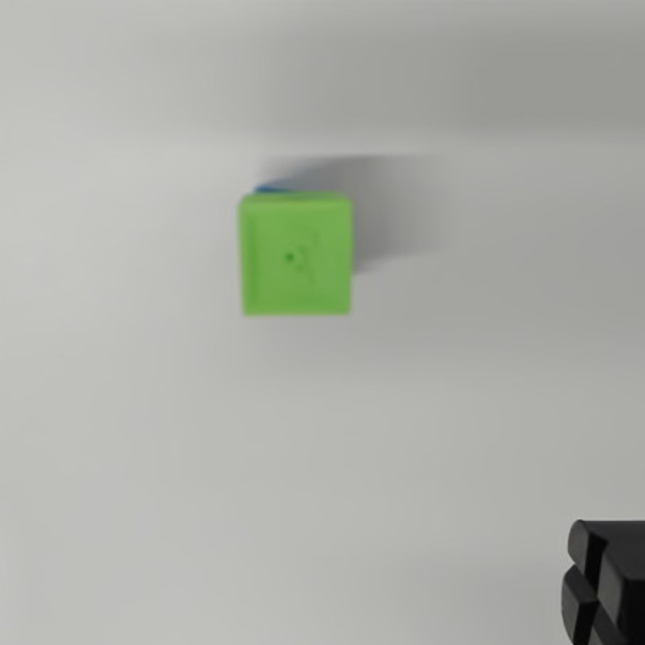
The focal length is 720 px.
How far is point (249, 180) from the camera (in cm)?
44.0
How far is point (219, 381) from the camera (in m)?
0.477
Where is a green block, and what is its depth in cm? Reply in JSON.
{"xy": [294, 234], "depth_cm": 34.7}
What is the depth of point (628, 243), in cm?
44.8
